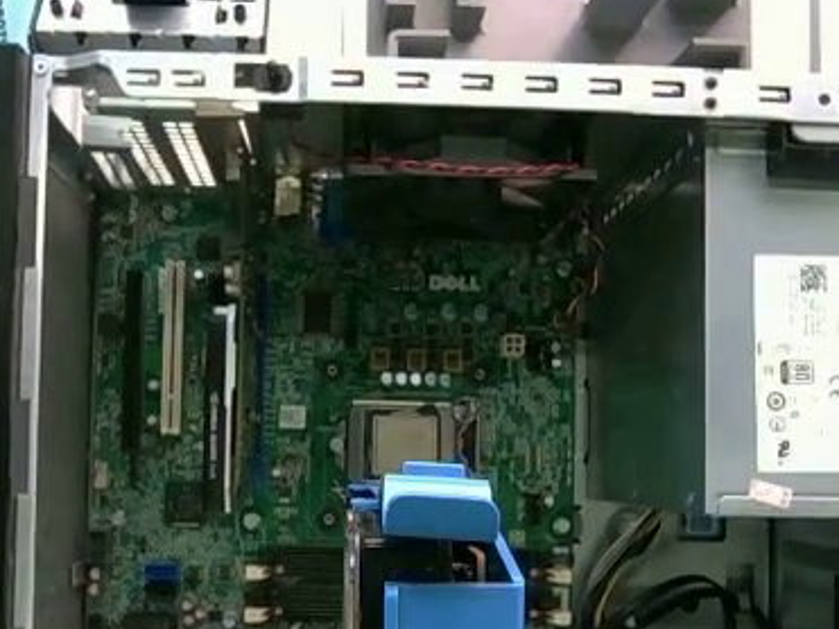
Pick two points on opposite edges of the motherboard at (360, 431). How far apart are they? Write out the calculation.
Real span ≈ 24.2 cm
Edges: (93, 424), (572, 437)
Span in the image = √((572 − 93)² + (437 − 424)²) = 479 px
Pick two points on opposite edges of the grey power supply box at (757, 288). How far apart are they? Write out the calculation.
Real span ≈ 13.6 cm
Edges: (755, 515), (759, 137)
Span in the image = √((759 − 755)² + (515 − 137)²) = 378 px
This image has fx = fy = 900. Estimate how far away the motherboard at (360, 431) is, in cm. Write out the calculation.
Distance = focal length × real span / span in the image = 900 × 24.2 / 479 = 45.5 cm
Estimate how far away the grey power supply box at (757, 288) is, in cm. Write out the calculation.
Distance = focal length × real span / span in the image = 900 × 13.6 / 378 = 32.4 cm
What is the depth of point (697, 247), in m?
0.33
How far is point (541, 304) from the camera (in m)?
0.46
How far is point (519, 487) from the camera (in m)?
0.46
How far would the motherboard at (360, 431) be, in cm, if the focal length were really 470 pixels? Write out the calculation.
Distance = focal length × real span / span in the image = 470 × 24.2 / 479 = 23.7 cm
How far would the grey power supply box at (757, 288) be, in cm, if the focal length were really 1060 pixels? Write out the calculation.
Distance = focal length × real span / span in the image = 1060 × 13.6 / 378 = 38.1 cm
